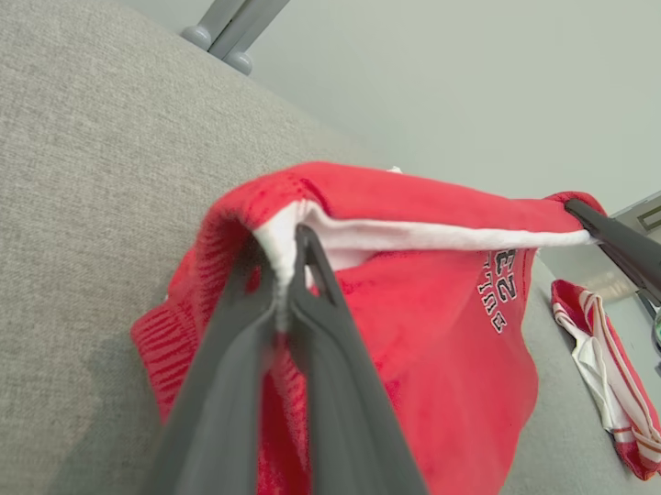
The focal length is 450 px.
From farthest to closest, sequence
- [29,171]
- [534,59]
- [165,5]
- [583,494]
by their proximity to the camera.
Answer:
[534,59] → [165,5] → [583,494] → [29,171]

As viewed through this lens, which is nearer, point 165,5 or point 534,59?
point 165,5

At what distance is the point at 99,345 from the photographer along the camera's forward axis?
0.441 ft

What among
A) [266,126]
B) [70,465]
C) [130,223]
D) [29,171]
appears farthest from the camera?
[266,126]

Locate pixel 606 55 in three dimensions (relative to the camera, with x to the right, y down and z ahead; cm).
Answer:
(42.8, -30.1, 72.3)

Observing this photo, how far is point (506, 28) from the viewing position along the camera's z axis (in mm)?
646

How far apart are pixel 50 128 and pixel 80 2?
0.10 m

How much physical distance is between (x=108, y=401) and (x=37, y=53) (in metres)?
0.15

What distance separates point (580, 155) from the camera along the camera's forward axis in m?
0.93

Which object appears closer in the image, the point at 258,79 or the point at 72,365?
the point at 72,365

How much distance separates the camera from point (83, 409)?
0.12 metres

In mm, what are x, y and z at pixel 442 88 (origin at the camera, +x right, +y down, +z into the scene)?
(177, -254, 718)

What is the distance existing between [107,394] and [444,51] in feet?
2.19

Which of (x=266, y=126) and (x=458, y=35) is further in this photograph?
(x=458, y=35)

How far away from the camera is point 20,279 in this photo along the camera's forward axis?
4.90 inches

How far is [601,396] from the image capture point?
0.47 m

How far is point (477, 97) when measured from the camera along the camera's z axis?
74.9 centimetres

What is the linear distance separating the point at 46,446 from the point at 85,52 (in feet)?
0.56

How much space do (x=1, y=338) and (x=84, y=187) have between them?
6.3cm

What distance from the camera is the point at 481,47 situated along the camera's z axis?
0.67 meters

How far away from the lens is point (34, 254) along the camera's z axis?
0.13 metres

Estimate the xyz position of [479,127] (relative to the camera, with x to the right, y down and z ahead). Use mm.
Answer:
(261, -213, 812)

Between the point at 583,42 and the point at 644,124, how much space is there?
291 millimetres
